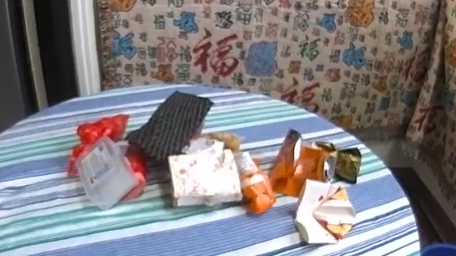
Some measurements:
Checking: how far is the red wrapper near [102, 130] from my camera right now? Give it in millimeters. about 481mm
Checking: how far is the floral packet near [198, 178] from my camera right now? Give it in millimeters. about 402mm
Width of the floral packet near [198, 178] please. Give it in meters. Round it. about 0.08m
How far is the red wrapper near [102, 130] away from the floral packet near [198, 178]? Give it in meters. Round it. about 0.16m
